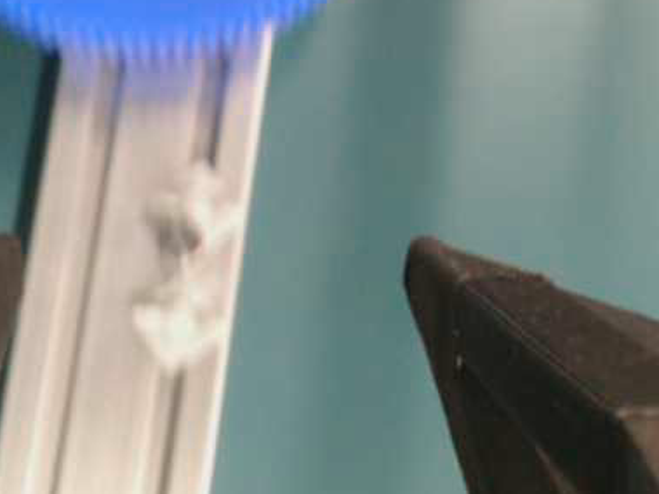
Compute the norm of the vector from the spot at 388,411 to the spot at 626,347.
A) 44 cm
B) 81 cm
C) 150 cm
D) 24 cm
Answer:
D
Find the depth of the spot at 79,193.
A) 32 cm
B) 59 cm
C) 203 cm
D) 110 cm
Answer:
A
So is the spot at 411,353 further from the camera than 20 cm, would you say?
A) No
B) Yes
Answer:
B
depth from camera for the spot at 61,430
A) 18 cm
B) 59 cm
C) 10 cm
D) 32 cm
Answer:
D
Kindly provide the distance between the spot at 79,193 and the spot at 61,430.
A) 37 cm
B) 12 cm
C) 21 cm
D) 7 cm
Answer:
D
